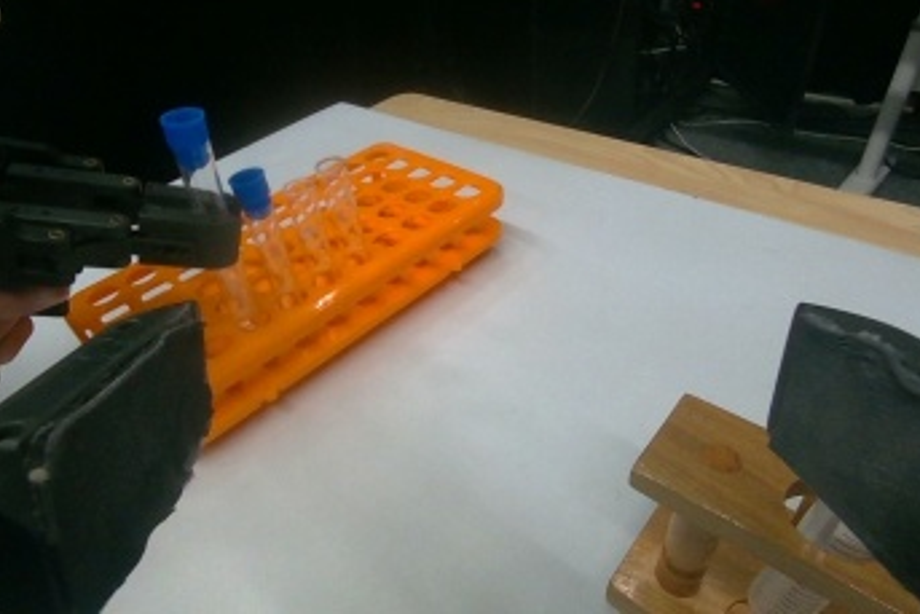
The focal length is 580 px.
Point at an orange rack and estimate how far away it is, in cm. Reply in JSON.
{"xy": [427, 202], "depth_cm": 36.1}
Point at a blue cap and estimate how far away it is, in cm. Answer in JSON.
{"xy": [181, 121], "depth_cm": 22.3}
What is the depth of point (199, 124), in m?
0.22
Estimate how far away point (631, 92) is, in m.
1.55
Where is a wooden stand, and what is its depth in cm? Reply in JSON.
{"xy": [730, 513], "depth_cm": 14.7}
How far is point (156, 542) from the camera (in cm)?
25.4
